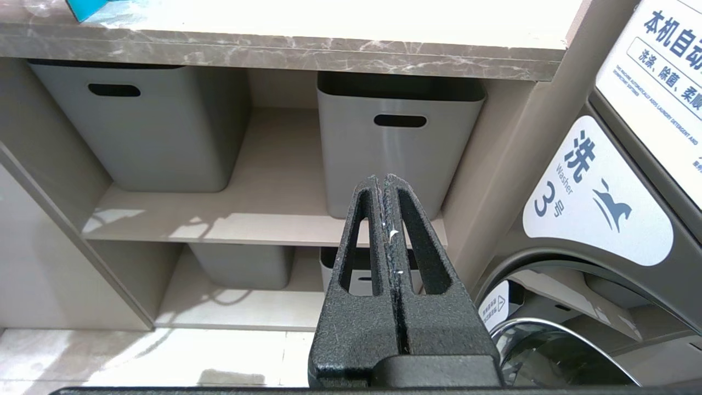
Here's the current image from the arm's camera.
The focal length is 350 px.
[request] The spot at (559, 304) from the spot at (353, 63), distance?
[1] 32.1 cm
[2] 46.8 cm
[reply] 1
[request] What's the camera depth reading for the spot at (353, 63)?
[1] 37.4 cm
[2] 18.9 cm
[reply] 1
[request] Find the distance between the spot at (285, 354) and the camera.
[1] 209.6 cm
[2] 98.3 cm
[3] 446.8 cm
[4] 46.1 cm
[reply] 2
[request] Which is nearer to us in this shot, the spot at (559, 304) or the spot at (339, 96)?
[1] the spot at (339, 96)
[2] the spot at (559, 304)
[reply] 2
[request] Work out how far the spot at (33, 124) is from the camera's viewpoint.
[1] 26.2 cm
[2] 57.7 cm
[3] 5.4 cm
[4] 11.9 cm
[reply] 2
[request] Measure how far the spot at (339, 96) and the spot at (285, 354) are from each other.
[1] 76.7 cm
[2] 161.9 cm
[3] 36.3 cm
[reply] 1
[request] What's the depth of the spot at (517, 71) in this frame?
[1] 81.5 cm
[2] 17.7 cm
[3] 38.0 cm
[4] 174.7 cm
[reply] 3
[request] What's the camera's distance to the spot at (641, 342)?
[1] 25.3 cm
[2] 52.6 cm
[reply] 1
